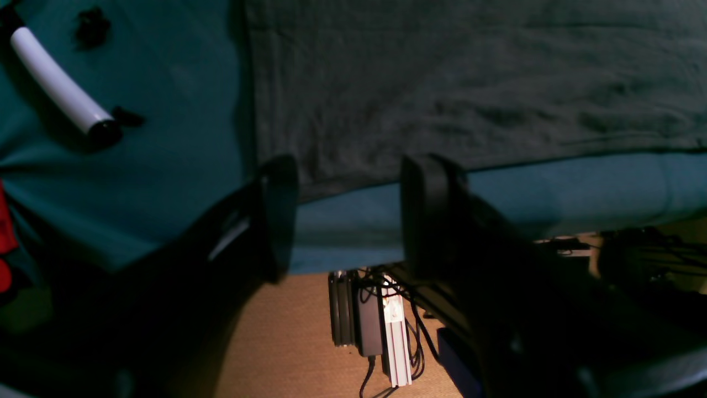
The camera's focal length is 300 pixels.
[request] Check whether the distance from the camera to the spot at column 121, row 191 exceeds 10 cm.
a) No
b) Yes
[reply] b
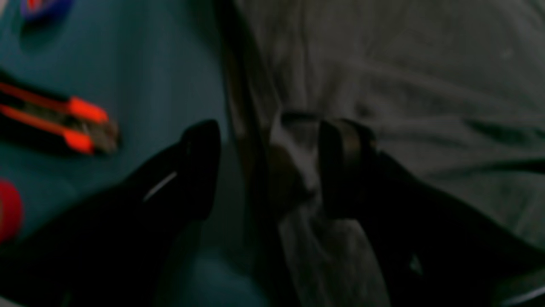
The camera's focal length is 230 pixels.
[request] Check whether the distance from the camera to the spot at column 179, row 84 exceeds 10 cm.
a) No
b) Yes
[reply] b
